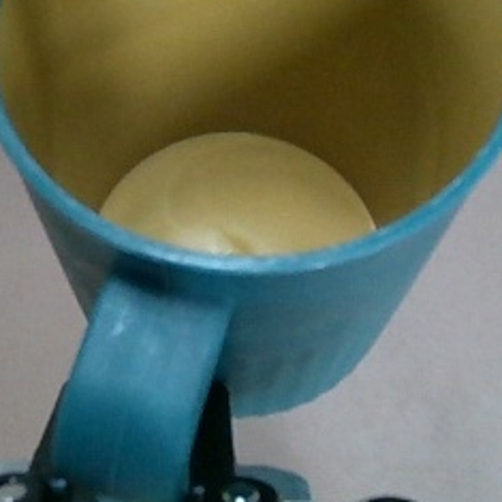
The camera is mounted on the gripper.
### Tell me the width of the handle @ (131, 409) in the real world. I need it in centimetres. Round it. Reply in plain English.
The real-world width of the handle @ (131, 409) is close to 2 cm.

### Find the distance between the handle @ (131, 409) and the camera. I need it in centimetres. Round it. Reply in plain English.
Along the camera's viewing axis, the handle @ (131, 409) is 11 cm out.

